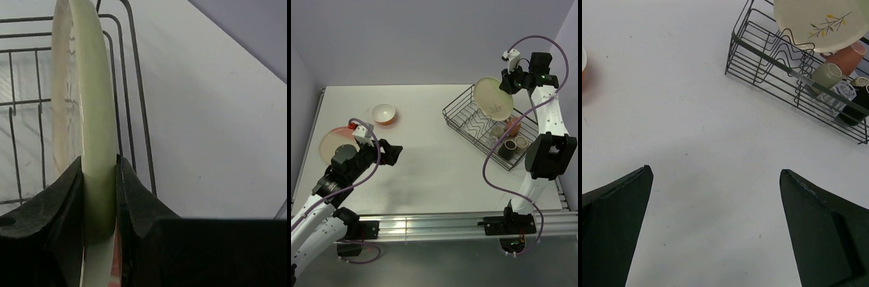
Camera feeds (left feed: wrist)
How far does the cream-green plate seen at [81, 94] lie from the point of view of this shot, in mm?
119
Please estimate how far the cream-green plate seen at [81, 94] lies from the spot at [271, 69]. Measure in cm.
38
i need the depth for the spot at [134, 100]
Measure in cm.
39
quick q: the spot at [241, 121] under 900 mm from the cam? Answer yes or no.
Yes.
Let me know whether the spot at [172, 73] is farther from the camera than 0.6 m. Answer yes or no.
No.
